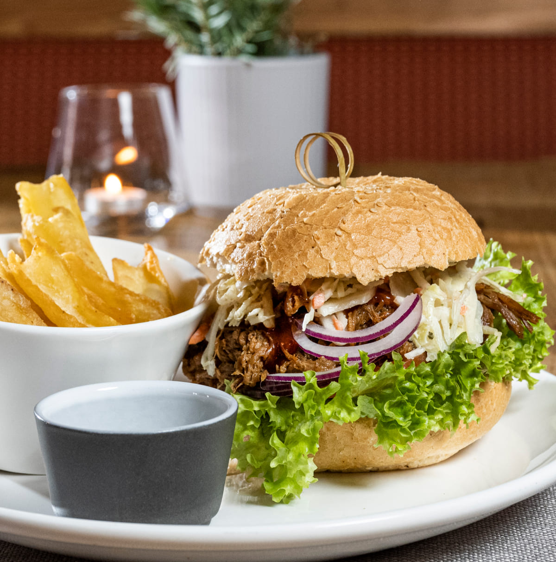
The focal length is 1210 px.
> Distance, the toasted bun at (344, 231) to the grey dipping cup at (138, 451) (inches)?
5.2 in
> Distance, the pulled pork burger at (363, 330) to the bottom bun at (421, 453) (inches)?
2.1 in
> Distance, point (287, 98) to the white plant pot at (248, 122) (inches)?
1.4 in
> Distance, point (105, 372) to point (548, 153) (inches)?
33.9 in
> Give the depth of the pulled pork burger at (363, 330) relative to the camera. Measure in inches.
19.0 in
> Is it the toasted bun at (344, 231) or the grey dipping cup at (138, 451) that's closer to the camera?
The grey dipping cup
